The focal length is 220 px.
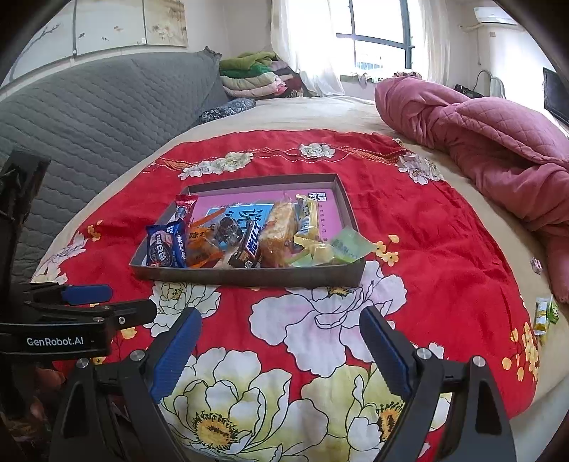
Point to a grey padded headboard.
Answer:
(89, 117)

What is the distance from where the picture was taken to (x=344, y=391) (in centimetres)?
14.6

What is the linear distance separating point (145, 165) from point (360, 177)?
0.73 m

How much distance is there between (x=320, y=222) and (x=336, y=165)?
21.7cm

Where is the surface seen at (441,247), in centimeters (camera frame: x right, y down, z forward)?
(23.9, -0.2, 26.6)

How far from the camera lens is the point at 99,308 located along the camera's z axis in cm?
9.4

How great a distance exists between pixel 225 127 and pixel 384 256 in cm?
92.4

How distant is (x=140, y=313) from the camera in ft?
0.41

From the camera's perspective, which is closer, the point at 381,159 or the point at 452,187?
the point at 452,187

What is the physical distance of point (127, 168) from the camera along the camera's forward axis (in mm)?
689

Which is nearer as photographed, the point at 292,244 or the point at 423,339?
the point at 423,339

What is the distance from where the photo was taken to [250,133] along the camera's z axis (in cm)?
67.7

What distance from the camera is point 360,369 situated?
0.520ft

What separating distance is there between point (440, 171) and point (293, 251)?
52.4cm

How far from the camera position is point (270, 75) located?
146.3 cm

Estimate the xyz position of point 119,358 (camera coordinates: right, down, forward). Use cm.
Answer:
(-17.9, 12.1, 16.8)

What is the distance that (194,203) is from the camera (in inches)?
11.74

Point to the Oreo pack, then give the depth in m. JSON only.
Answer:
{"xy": [167, 247], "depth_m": 0.247}

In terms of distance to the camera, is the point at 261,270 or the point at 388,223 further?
the point at 388,223
